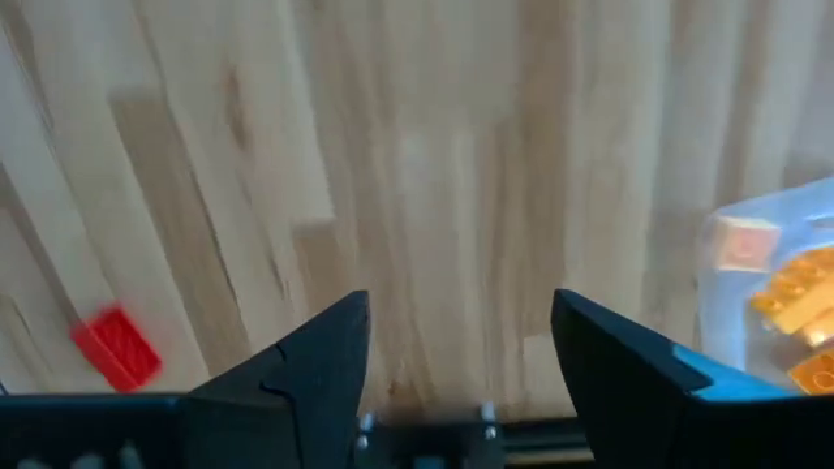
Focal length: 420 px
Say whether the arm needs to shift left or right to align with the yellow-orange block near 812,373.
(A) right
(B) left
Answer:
(A)
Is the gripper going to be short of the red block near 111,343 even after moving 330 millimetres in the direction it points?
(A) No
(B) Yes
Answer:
(A)
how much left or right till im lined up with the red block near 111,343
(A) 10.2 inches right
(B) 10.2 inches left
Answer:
(B)
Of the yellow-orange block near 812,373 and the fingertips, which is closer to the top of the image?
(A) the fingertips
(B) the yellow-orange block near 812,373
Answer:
(A)
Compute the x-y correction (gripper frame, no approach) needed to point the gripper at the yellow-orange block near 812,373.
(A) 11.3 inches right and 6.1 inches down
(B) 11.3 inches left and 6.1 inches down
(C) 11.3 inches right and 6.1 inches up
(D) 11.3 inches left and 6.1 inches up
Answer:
(A)
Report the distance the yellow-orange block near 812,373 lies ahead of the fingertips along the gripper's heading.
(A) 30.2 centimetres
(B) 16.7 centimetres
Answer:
(B)
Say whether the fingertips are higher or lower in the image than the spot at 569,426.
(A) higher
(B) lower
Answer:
(A)
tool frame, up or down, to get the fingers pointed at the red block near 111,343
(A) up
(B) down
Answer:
(B)
